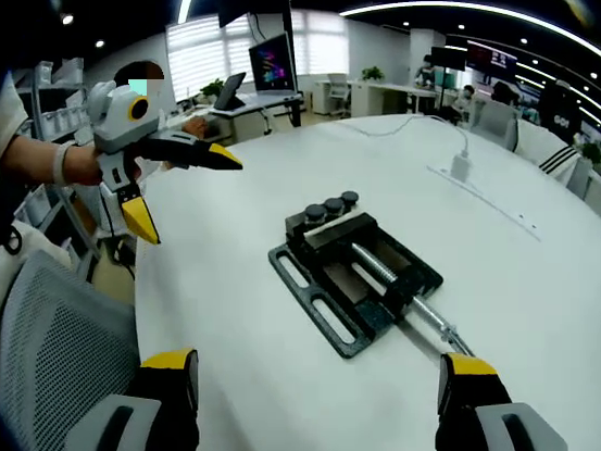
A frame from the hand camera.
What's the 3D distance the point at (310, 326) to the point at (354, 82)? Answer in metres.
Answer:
4.115 metres
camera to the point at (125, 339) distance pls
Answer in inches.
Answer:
7.5 inches
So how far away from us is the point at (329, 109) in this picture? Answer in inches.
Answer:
156.7 inches
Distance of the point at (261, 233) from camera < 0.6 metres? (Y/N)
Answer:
Y
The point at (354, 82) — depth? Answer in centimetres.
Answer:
330.0 centimetres
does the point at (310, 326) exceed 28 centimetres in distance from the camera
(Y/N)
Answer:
N
